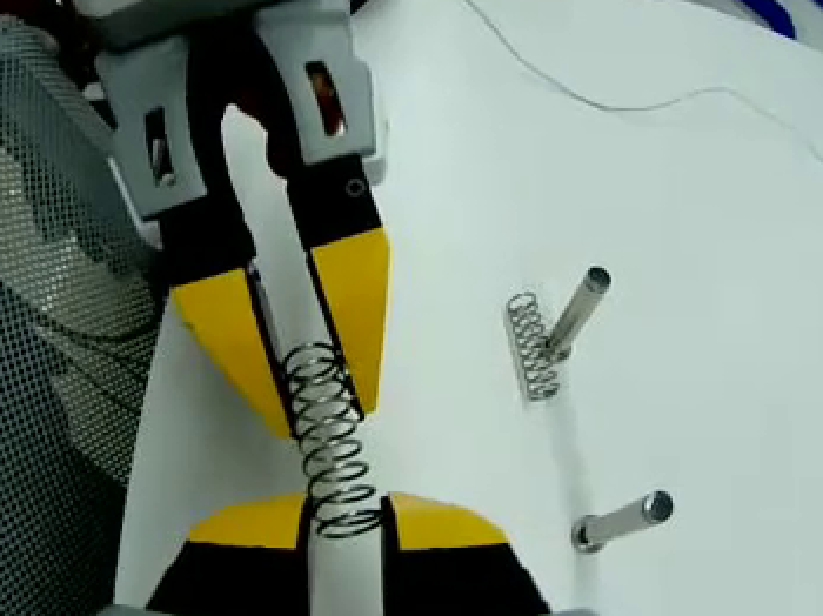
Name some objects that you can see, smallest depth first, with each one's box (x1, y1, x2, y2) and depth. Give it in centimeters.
silver metal rod: [571, 489, 675, 553]; 16.0 cm
silver metal rod: [546, 266, 611, 362]; 18.0 cm

